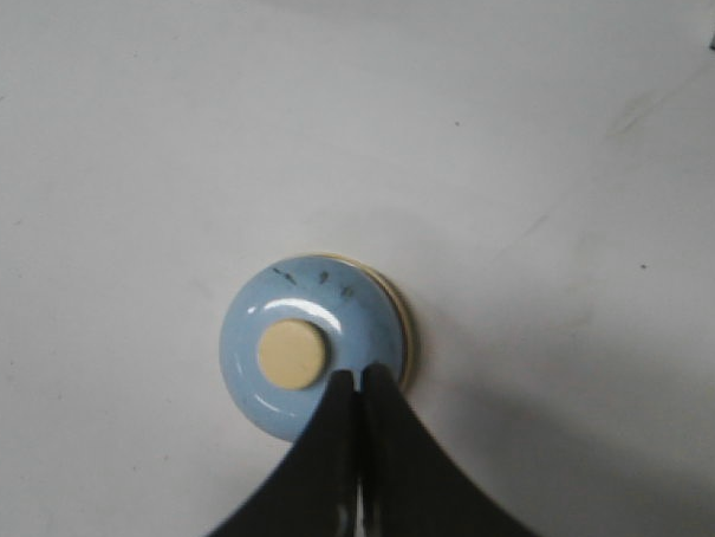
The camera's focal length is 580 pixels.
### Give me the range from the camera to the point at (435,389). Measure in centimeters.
20.3cm

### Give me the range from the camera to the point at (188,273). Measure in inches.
8.6in

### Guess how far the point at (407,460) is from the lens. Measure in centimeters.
8.1cm

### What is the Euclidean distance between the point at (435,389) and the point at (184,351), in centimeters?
9.2cm

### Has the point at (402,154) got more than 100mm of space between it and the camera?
Yep

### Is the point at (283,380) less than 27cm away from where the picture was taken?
Yep

